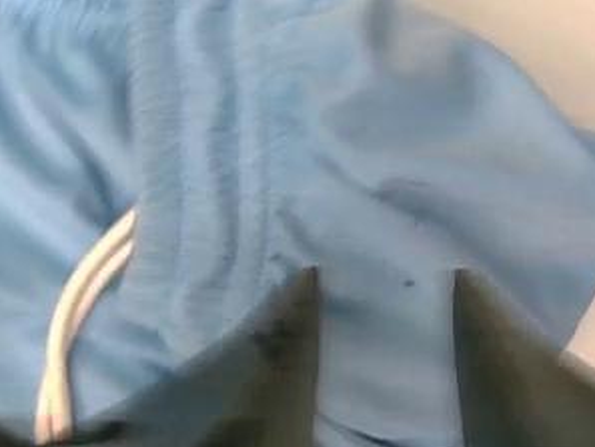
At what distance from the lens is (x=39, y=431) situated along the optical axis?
276mm

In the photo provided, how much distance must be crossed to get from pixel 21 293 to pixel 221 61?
102 millimetres

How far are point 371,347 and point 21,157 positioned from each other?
13.4 centimetres

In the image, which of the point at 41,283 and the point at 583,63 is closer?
the point at 41,283

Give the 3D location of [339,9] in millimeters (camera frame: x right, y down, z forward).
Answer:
(14, -69, 250)

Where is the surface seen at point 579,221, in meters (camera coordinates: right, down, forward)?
(0.103, -0.001, 0.276)

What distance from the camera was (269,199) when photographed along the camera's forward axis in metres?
0.250

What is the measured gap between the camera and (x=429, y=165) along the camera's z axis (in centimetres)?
25.5

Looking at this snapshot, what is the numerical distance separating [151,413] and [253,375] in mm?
15

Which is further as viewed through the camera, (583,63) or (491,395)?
(583,63)

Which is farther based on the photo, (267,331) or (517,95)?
(517,95)

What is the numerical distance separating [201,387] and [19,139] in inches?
8.19

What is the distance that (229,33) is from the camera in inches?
9.97

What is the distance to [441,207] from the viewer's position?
0.258 meters

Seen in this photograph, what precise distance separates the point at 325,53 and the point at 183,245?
7.4 centimetres

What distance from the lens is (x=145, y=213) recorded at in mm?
247

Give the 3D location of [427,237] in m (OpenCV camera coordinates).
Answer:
(0.044, 0.005, 0.259)

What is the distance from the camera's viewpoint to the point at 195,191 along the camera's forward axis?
0.814 ft

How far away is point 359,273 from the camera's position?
0.259 metres

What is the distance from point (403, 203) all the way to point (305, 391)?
149 mm

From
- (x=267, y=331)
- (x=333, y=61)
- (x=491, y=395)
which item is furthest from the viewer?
(x=333, y=61)

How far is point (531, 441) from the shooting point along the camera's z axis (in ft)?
0.228

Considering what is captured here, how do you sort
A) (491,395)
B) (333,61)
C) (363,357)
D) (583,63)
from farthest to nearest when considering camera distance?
(583,63), (363,357), (333,61), (491,395)
